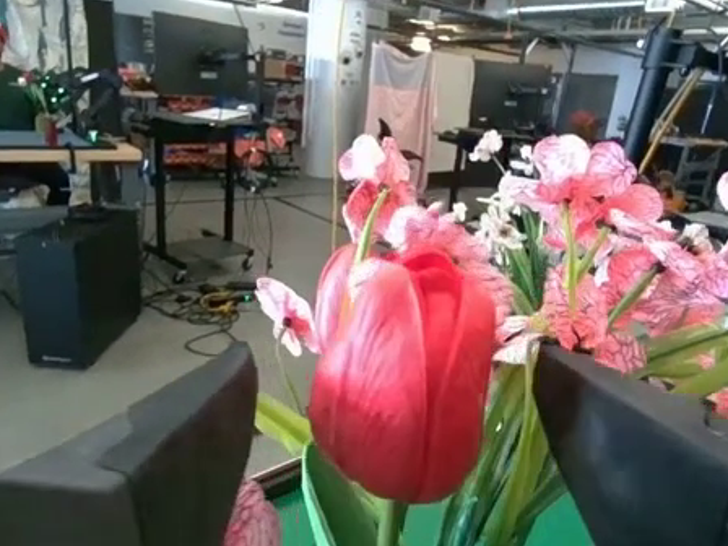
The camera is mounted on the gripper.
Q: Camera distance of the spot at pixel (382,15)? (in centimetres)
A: Looks like 555 cm.
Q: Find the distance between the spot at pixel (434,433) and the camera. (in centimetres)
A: Approximately 10 cm.
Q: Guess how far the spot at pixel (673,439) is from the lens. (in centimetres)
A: Estimated at 7 cm.
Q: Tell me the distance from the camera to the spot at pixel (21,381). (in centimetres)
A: It's about 203 cm away.
